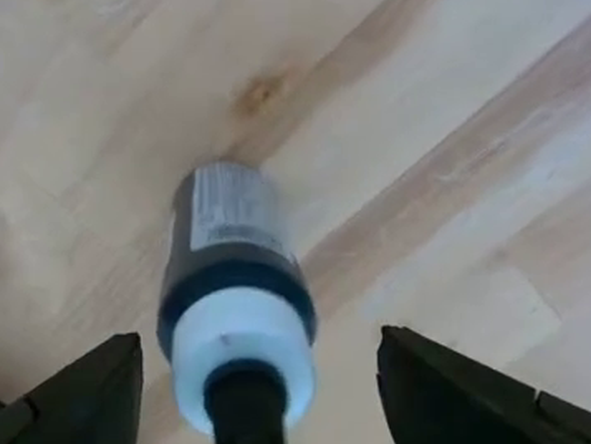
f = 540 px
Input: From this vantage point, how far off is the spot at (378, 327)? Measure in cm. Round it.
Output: ~21 centimetres.
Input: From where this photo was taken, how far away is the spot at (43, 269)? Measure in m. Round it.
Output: ~0.18 metres.
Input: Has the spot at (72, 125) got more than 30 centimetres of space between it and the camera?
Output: Nope.
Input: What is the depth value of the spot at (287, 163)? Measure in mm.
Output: ~177 millimetres.
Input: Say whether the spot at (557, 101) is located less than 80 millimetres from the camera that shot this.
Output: Nope.
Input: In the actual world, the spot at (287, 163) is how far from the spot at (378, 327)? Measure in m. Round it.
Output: ~0.07 metres.
